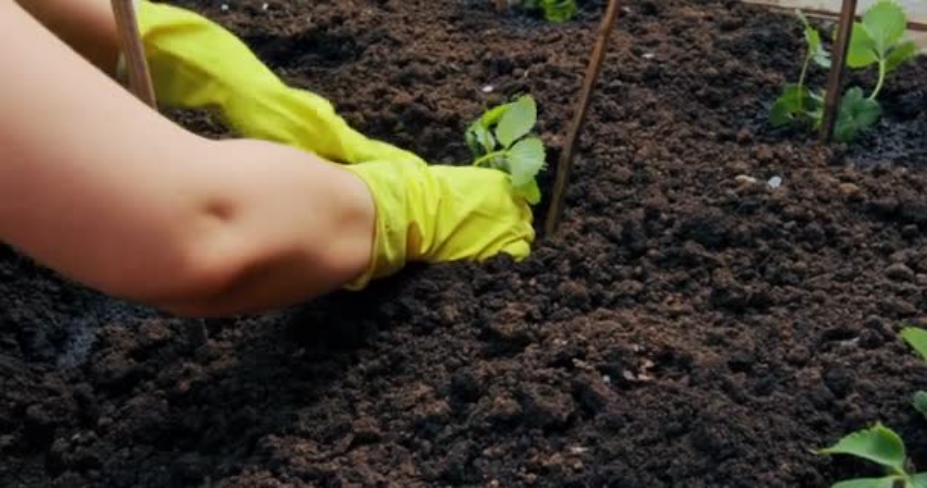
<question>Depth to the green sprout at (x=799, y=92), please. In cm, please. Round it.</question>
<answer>Close to 214 centimeters.</answer>
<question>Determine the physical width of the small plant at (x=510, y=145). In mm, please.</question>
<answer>63 millimeters or so.</answer>
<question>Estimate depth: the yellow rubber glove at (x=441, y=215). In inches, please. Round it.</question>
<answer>About 79 inches.</answer>
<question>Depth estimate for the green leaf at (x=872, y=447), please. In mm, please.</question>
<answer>The camera is 1724 millimeters from the green leaf at (x=872, y=447).</answer>
